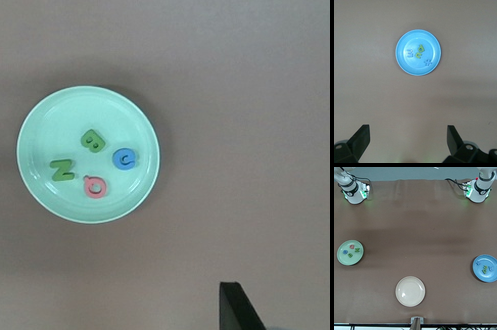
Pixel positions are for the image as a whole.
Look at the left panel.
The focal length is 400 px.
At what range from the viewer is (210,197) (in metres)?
0.589

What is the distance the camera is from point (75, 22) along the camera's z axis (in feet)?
1.662

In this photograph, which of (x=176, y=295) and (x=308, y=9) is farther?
(x=176, y=295)

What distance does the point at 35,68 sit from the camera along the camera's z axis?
524 mm

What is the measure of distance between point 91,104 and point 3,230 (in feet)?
0.812

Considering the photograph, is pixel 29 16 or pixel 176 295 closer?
pixel 29 16

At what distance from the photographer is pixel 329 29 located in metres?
0.518

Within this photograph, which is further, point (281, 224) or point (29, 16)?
point (281, 224)

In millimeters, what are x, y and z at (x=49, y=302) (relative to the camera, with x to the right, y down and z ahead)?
(-190, 227, 645)

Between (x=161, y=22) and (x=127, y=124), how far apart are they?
0.143 meters

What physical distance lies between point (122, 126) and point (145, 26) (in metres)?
0.138

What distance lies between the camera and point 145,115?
52.1 centimetres

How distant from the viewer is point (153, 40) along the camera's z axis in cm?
51.7

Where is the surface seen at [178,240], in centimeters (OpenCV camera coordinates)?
(1.9, 11.4, 61.1)

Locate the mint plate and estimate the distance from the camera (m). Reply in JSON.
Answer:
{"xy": [43, 133], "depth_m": 0.548}

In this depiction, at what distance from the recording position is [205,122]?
0.553 m

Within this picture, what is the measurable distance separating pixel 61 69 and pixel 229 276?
0.400 meters

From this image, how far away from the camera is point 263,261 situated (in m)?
0.624
